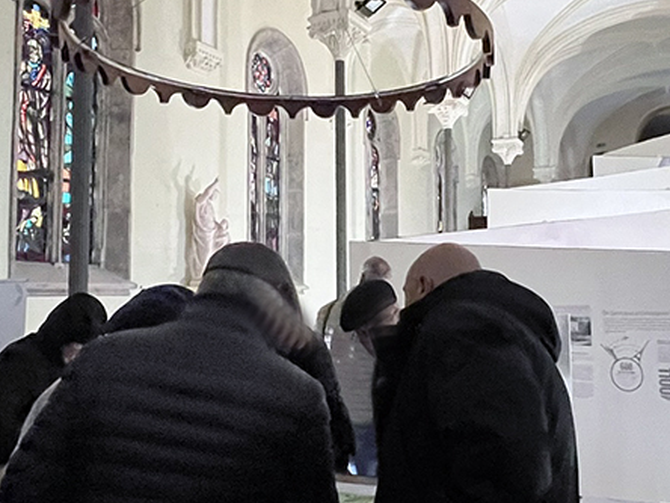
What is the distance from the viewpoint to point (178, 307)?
212cm

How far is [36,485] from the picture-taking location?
1.79 metres

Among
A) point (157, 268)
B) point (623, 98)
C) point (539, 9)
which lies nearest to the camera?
point (157, 268)

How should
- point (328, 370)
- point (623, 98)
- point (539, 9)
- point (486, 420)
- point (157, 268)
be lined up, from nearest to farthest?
point (486, 420) → point (328, 370) → point (157, 268) → point (539, 9) → point (623, 98)

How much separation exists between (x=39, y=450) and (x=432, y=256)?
2.92ft

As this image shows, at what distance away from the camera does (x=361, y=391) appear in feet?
13.3

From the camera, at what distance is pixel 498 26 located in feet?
48.9

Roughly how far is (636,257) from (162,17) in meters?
6.49

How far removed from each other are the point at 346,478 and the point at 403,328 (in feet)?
4.88

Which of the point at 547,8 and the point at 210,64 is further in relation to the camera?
the point at 547,8

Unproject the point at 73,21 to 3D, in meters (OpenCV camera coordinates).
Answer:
(-1.59, -1.43, 5.41)

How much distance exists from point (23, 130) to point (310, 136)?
486cm

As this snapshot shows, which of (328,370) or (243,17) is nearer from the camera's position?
(328,370)

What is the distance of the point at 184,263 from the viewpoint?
9.67 m

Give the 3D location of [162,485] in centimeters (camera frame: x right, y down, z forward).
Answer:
(-32, 44, 171)

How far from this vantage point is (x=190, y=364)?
5.69ft

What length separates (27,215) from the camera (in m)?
8.13

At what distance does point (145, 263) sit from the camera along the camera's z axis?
361 inches

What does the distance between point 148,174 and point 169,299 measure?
7.36 metres

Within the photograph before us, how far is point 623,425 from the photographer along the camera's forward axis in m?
4.44

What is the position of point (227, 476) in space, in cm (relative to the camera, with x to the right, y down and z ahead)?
(-20, 43, 171)

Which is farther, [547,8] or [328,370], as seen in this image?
[547,8]

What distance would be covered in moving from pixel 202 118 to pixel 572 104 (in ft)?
41.9
